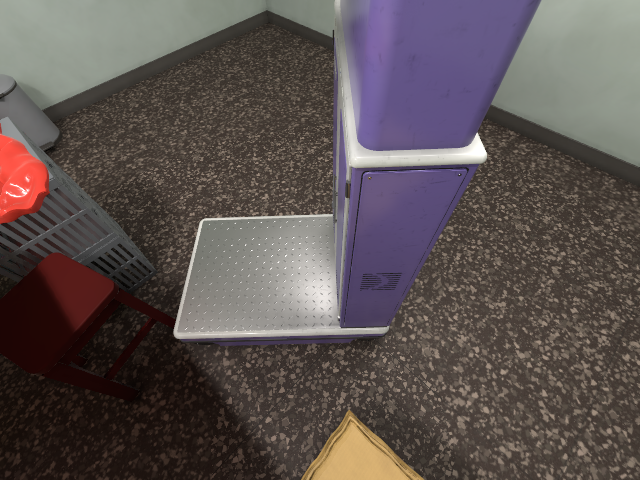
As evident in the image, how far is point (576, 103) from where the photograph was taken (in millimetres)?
1541

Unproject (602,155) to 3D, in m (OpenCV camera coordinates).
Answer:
(1.500, -0.449, 1.593)

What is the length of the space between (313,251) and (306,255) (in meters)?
0.033

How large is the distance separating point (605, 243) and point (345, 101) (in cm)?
161.0

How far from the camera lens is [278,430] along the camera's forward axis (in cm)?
103.8

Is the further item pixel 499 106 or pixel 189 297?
pixel 499 106

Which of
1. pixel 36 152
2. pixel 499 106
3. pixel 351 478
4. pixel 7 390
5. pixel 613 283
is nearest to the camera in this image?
pixel 351 478

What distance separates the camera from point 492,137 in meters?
1.806

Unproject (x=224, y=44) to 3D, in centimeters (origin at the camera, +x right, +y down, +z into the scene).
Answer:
(-80.4, -164.6, 252.7)

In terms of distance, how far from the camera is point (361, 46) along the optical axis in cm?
33.1

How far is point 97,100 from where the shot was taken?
2129 mm

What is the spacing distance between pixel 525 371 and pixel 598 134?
131.7 cm

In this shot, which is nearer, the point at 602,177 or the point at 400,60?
the point at 400,60

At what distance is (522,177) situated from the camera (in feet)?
5.338

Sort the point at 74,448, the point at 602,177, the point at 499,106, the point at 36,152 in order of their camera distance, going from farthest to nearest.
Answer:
1. the point at 499,106
2. the point at 602,177
3. the point at 74,448
4. the point at 36,152

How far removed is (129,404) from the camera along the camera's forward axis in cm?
109.6

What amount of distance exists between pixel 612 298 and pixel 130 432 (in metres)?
1.941

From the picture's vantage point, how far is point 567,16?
1366 millimetres

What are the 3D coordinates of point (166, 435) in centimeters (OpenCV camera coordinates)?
(-53.2, 67.8, 104.1)

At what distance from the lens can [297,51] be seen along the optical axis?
7.961 ft

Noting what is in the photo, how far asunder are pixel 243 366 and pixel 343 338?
0.409 meters

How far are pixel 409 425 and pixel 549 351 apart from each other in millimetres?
619

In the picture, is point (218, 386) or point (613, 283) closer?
point (218, 386)
